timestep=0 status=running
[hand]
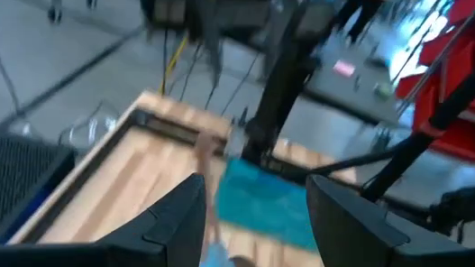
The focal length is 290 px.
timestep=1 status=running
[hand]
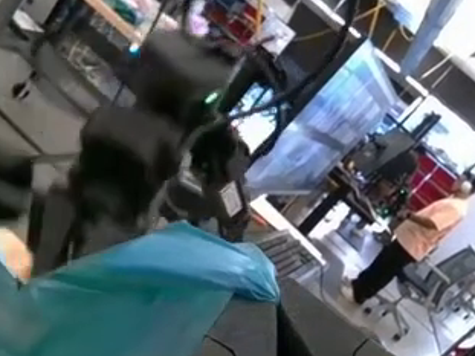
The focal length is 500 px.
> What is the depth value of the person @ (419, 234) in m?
3.72 m.
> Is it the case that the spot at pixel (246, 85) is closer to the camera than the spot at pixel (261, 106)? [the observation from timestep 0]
No.
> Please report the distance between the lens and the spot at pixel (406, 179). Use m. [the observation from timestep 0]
2.25 m.
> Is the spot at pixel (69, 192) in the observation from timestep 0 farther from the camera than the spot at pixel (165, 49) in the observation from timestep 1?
Yes.
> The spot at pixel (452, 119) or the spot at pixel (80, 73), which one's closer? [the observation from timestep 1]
The spot at pixel (80, 73).
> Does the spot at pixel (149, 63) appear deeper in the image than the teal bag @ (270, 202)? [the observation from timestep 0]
Yes.
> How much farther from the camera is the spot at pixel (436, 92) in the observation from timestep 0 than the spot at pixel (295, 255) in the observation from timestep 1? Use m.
0.69 m.
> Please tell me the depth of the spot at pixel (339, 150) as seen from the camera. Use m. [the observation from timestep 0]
2.40 m.
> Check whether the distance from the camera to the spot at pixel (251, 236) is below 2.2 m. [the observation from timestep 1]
Yes.
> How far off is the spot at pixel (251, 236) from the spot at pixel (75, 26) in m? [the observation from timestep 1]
2.68 m.
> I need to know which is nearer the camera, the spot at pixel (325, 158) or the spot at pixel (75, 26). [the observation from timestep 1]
The spot at pixel (325, 158).
